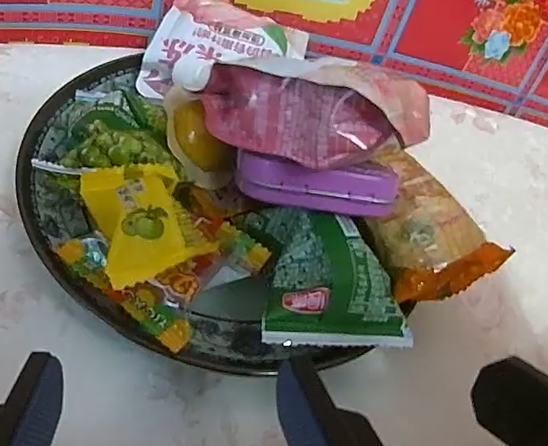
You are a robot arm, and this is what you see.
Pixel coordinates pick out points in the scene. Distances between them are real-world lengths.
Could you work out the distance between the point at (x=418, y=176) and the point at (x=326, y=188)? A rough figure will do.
63 millimetres
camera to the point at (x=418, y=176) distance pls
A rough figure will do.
205 millimetres
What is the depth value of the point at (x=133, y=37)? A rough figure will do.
288 millimetres
